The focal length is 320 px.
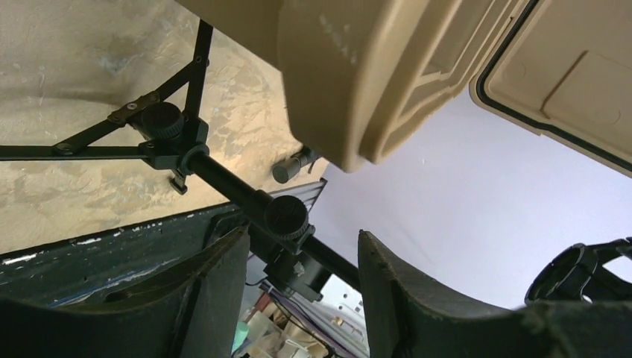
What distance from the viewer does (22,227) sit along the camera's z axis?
0.678ft

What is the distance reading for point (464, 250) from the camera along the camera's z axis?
2.253 feet

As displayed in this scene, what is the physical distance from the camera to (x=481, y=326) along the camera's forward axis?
0.139 ft

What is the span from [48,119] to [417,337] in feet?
0.733

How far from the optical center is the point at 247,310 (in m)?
0.832

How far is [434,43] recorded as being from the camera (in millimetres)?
64

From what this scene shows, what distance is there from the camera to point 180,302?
7.2 cm

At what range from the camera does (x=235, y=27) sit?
92mm

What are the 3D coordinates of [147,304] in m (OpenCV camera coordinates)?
(-0.034, 0.024, 0.062)

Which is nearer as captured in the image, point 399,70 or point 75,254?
point 399,70

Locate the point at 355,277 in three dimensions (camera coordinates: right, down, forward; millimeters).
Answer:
(19, 53, 176)

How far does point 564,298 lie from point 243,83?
0.983 feet

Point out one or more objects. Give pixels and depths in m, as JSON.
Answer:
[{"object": "tripod", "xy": [224, 175], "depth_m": 0.189}]

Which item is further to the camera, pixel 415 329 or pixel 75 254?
pixel 75 254

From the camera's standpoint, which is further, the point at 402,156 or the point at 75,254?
the point at 402,156

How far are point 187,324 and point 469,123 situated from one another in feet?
2.270

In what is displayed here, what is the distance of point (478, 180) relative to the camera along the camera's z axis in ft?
2.178

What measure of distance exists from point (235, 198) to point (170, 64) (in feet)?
0.395
